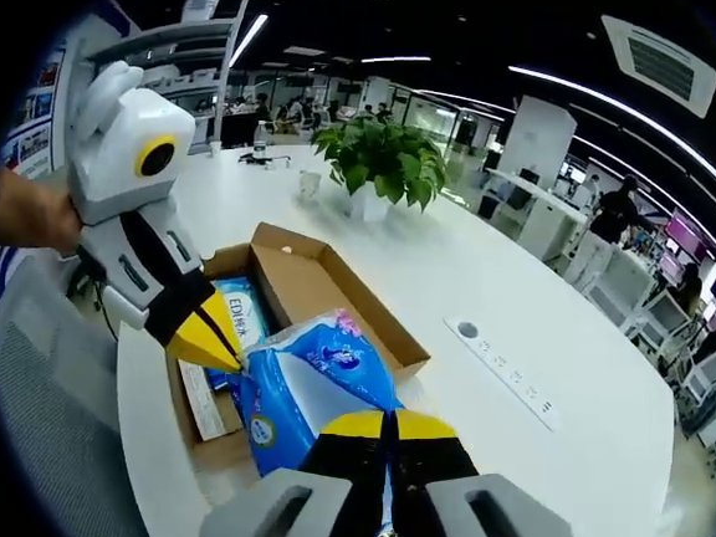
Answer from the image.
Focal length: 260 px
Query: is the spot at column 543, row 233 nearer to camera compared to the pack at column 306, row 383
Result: No
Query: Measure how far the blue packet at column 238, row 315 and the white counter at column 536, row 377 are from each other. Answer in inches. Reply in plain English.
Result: The white counter at column 536, row 377 lies at a distance from the blue packet at column 238, row 315 of about 20.5 in.
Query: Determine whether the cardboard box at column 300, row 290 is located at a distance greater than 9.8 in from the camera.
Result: Yes
